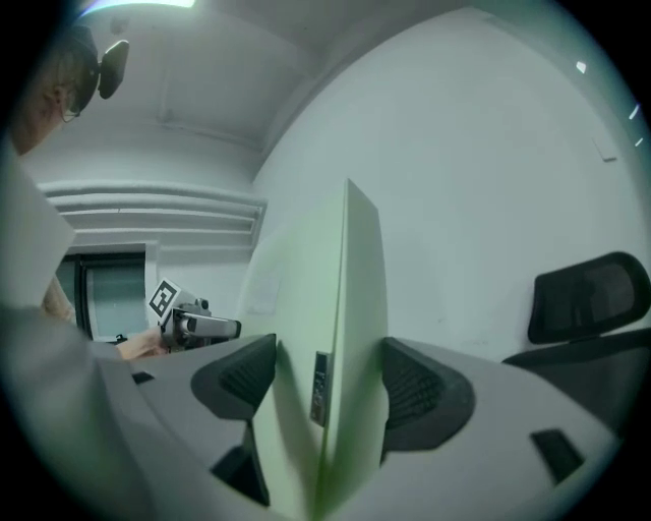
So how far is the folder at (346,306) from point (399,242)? I get 49.7 centimetres.
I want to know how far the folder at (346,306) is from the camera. Estimated at 7.7 centimetres.
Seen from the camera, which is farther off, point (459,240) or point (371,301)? Point (459,240) lies farther out.
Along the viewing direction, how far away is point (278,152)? I'd say 116.2 centimetres.
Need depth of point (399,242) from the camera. About 50.4 centimetres from the camera.
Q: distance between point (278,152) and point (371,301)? ~153.6 centimetres
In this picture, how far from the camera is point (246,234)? 159.7 centimetres, roughly.
